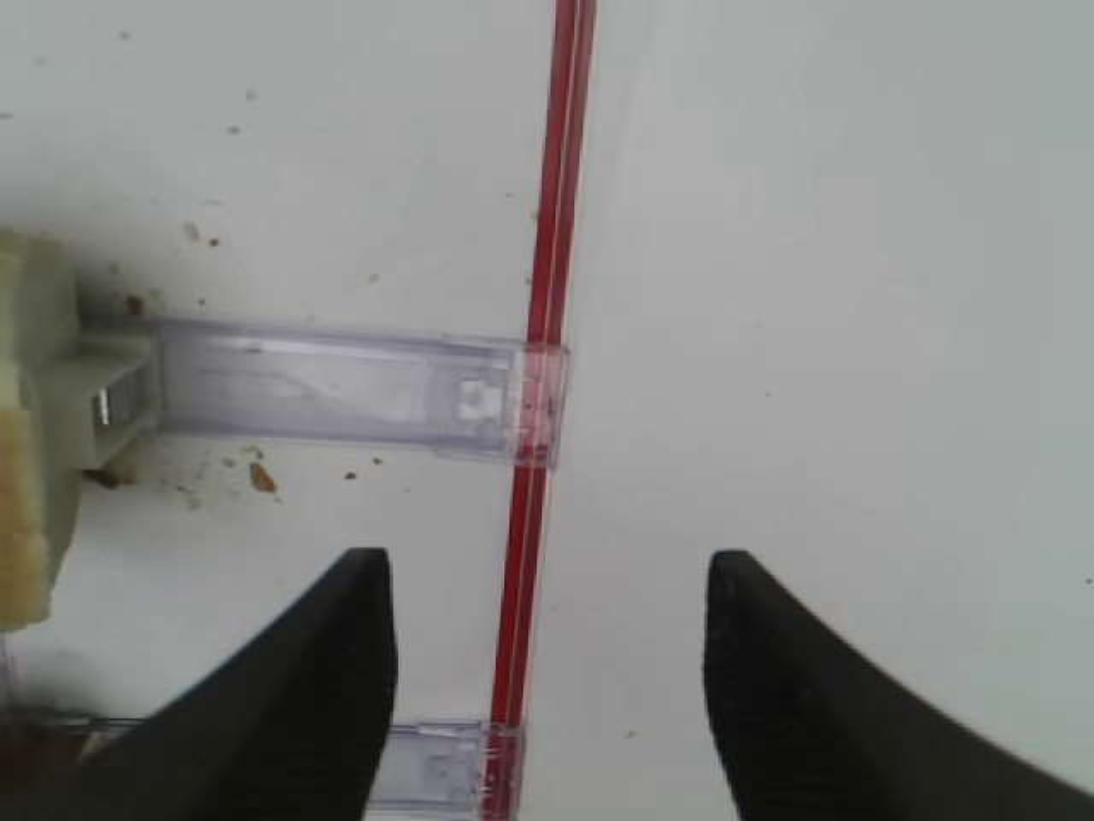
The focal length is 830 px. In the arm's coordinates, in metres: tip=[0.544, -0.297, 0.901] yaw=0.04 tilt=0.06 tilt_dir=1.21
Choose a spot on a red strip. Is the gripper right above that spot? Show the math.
Red strip: at (544, 300)
Where the gripper would land: (537, 351)
Gap right in the picture ~ 0.002 m
Gap up in the picture ~ 0.016 m
Picture right, in the arm's axes = (cos(yaw), sin(yaw)) = (cos(0.04), sin(0.04)) = (0.999, 0.040)
Picture up, in the arm's axes = (-sin(yaw), cos(yaw)) = (-0.040, 0.999)
Move = gap right * picture right + gap up * picture up = 0.002 * (0.999, 0.040) + 0.016 * (-0.040, 0.999) = (0.001, 0.016) m
New position = tip + move = (0.544, -0.297) + (0.001, 0.016) = (0.545, -0.281) m
Distance to move = sqrt(0.001**2 + 0.016**2) = 0.016 m
Lined up (within 0.02 m)? 0.016 < 0.02, so yes
